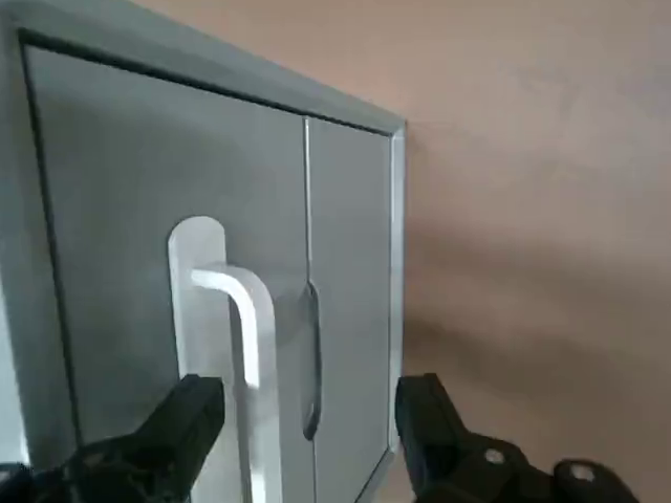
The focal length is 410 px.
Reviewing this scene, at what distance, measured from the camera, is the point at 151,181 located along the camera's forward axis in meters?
0.145

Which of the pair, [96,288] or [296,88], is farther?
[296,88]

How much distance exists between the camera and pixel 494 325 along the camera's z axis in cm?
36.6

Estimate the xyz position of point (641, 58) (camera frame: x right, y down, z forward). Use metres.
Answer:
(0.218, -0.143, 0.290)

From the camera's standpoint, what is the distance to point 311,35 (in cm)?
39.8

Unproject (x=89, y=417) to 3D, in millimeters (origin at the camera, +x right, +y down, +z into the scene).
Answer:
(-81, 52, 130)

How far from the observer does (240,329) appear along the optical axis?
0.604 feet

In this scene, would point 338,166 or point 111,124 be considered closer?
point 111,124

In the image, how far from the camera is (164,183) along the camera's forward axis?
151 millimetres

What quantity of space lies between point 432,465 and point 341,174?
215mm

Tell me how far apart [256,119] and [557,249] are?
267 millimetres

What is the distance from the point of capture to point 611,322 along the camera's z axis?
0.324m

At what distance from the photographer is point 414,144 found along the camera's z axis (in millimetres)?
371

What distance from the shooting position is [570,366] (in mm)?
343

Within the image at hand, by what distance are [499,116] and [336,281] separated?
0.197 m

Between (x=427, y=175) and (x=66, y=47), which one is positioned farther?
(x=427, y=175)

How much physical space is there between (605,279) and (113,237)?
0.345m

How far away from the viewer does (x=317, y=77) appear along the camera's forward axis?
0.403m

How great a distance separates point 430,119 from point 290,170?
189 millimetres

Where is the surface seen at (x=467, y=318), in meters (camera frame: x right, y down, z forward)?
(0.119, 0.058, 0.376)

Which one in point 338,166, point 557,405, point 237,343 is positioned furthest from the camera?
point 557,405

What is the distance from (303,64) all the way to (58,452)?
0.386 meters

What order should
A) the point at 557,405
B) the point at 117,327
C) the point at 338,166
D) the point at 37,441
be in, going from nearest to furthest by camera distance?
the point at 37,441 → the point at 117,327 → the point at 338,166 → the point at 557,405
